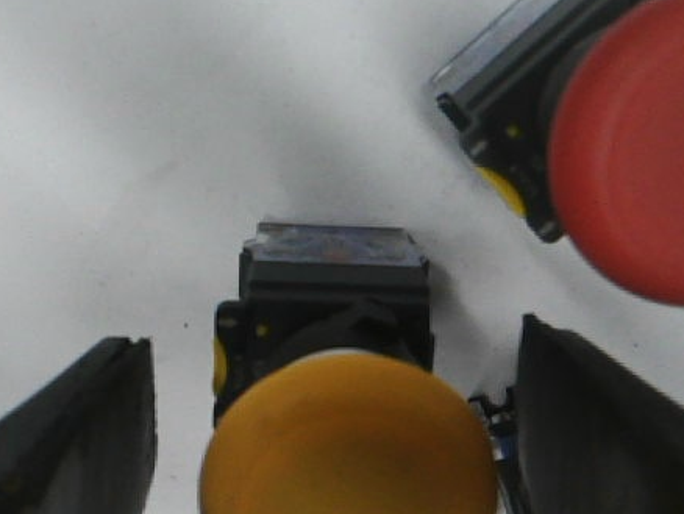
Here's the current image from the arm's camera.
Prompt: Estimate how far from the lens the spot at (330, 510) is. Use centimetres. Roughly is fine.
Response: Roughly 10 cm.

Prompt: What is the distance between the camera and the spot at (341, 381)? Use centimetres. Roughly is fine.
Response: Roughly 10 cm.

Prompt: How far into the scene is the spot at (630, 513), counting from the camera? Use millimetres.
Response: Roughly 87 mm.

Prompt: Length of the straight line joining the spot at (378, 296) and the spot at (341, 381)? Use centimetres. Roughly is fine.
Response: Roughly 4 cm.

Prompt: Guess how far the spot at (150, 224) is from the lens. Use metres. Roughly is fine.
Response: Roughly 0.16 m.

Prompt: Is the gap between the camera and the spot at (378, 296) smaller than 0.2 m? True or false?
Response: True.

